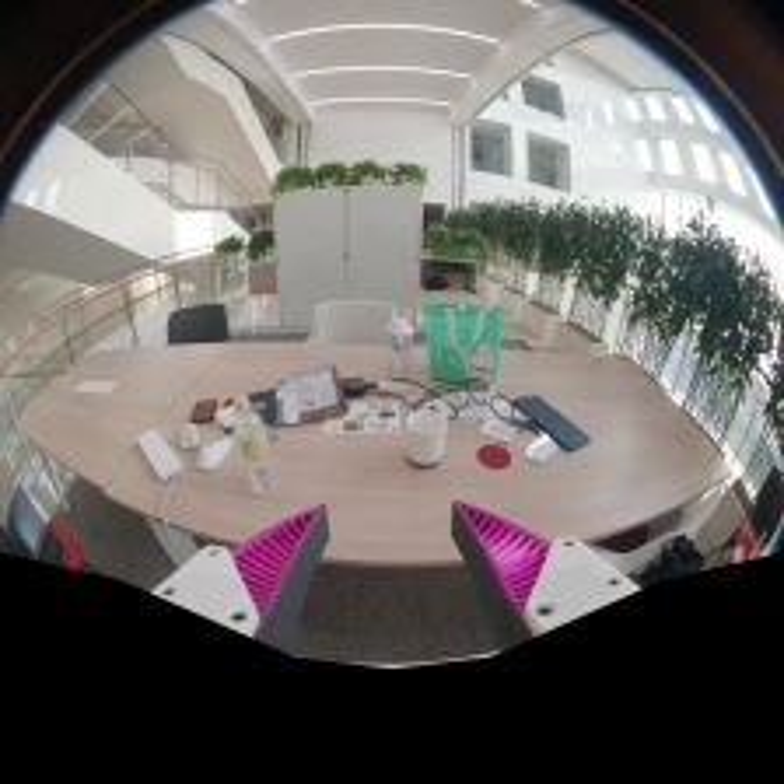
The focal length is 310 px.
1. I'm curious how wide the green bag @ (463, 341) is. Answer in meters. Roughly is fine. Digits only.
0.24
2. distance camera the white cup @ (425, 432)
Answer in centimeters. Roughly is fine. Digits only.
64
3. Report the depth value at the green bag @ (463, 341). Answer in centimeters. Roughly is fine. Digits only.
98
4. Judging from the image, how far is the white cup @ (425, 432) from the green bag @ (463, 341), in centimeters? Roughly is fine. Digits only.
45
